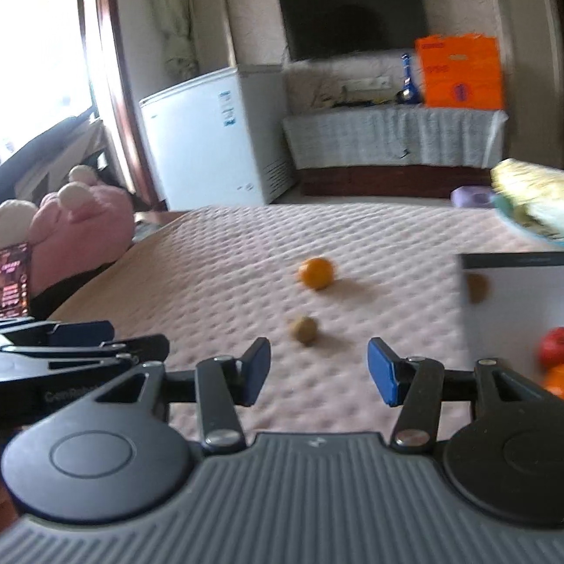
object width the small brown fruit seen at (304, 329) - 2.4 cm.
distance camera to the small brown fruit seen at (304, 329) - 26.4 cm.
